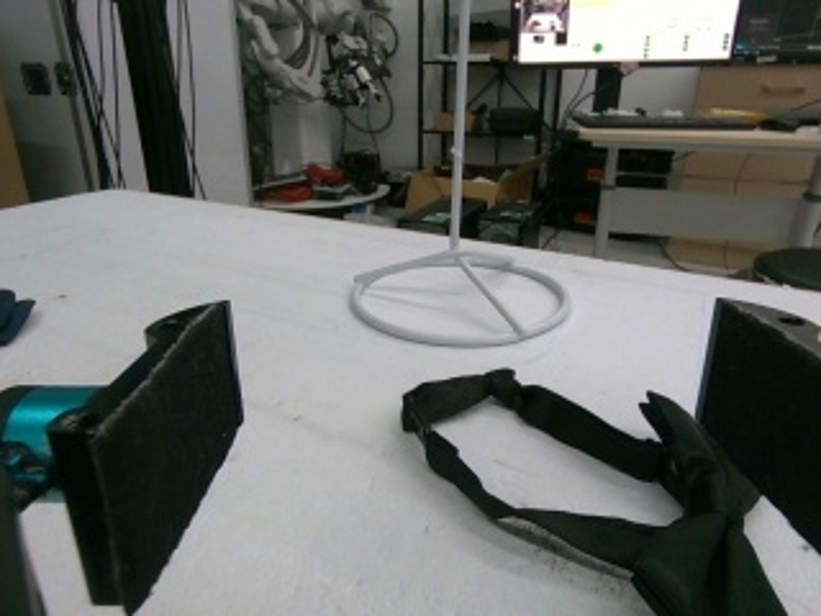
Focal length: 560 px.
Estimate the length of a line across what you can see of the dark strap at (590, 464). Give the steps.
Physical size ≈ 12.5 cm
Edges: (444, 380), (757, 561)
Size in pixels = √((757 − 444)² + (561 − 380)²) = 362 px
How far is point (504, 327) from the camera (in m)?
0.320
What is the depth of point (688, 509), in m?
0.175
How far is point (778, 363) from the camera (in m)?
0.082
